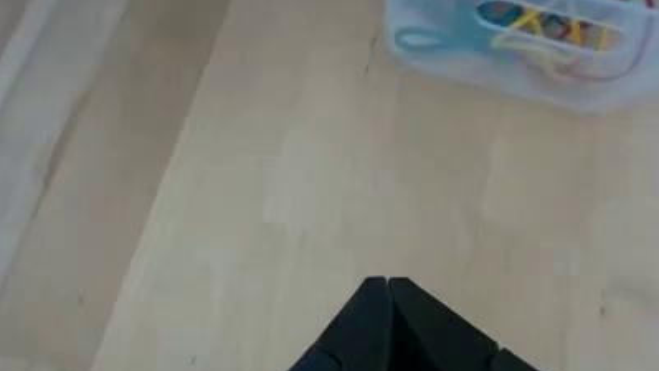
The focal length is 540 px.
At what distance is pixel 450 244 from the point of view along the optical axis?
9.25 inches

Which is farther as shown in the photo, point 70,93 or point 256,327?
point 70,93

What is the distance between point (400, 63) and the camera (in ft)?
0.863

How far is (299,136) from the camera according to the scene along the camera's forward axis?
247 mm

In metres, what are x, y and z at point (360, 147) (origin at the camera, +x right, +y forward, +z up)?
(0.014, 0.247, 0.017)

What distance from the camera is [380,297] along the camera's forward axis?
0.306ft

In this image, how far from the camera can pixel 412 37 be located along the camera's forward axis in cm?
24.3

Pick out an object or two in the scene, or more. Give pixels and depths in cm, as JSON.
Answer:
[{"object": "bin", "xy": [564, 63], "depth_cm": 23.1}]

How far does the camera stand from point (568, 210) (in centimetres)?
24.4

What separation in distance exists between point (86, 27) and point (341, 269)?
169 mm

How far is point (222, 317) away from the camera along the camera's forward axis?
218 millimetres

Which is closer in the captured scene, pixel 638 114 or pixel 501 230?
pixel 501 230

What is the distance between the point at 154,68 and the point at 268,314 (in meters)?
0.128

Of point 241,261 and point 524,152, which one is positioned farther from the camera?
point 524,152

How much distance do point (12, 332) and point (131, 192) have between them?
0.074 metres

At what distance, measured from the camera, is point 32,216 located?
8.92 inches

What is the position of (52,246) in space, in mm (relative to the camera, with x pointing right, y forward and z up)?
(-118, 223, -26)

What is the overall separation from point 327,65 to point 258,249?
0.315ft
